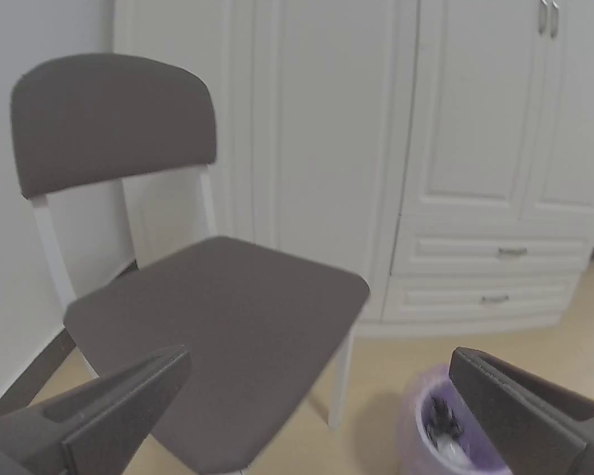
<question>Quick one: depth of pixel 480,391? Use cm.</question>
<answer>7.1 centimeters</answer>
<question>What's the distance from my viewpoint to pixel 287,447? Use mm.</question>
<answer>610 millimeters</answer>
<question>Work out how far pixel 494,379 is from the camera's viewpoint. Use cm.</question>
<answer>6.6 centimeters</answer>
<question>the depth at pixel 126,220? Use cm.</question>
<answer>109.1 centimeters</answer>
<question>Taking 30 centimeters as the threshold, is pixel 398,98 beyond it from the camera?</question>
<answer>yep</answer>
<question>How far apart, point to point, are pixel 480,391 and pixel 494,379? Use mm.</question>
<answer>8 millimeters</answer>
